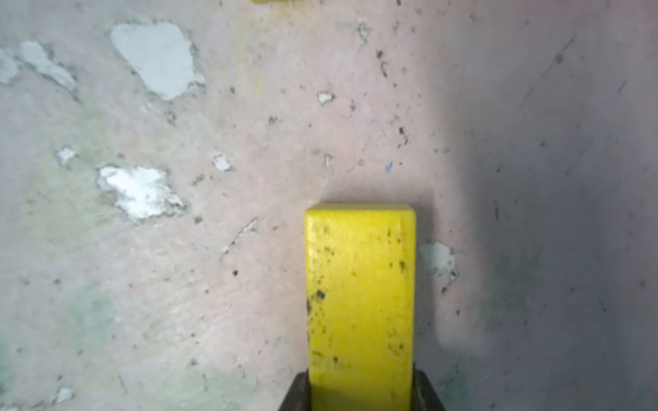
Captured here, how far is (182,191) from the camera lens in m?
0.094

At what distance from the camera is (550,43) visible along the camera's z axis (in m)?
0.096

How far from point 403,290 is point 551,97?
81 mm

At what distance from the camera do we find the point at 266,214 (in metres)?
0.097

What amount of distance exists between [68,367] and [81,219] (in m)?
0.043

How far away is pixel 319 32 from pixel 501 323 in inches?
4.41

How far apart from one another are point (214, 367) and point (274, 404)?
24mm

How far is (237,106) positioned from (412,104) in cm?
5.4

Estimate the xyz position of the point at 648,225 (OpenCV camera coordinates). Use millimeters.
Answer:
(123, 7, 106)

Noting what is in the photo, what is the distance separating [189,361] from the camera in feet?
0.328

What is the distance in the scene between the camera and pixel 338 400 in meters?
0.083

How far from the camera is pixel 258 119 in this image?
0.307ft

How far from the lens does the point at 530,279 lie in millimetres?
105

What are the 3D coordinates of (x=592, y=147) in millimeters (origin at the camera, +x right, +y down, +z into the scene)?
(94, -19, 101)

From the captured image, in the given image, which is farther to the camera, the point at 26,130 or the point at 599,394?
the point at 599,394

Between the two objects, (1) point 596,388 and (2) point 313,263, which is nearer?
(2) point 313,263

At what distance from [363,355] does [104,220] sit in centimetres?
8.3

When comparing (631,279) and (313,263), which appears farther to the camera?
(631,279)

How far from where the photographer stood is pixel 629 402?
0.115 m

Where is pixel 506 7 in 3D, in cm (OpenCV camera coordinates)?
(5.7, -5.9, 9.3)

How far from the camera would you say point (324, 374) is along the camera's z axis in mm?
82
